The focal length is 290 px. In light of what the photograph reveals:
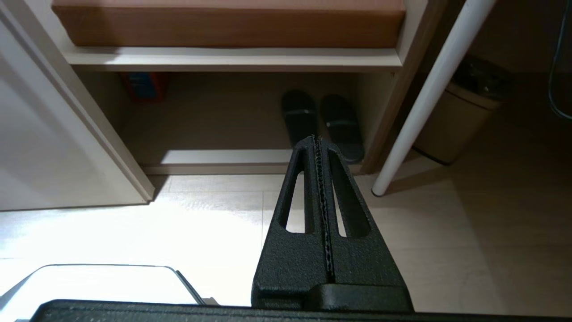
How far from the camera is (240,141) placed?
35.73 inches

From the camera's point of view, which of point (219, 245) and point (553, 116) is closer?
point (219, 245)

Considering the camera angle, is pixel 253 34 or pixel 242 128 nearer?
pixel 253 34

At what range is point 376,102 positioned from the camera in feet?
2.42

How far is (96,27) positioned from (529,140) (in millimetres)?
1289

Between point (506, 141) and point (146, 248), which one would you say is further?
point (506, 141)

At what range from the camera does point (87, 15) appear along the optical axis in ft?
1.77

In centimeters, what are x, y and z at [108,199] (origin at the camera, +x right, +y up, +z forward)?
(-49.4, -10.5, 79.8)

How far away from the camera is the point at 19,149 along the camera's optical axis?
0.61m

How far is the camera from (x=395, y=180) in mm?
892

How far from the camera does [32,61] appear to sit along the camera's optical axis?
450 mm

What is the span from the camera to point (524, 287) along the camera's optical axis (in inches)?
29.20

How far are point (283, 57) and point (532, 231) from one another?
0.85 m

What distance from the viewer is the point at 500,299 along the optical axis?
723 mm

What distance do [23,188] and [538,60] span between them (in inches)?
71.32

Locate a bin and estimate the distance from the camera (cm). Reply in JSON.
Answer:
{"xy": [460, 112], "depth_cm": 77.7}

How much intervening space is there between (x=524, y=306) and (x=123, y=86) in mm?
1281

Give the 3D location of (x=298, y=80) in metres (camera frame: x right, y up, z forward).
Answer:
(0.041, 0.292, 1.043)
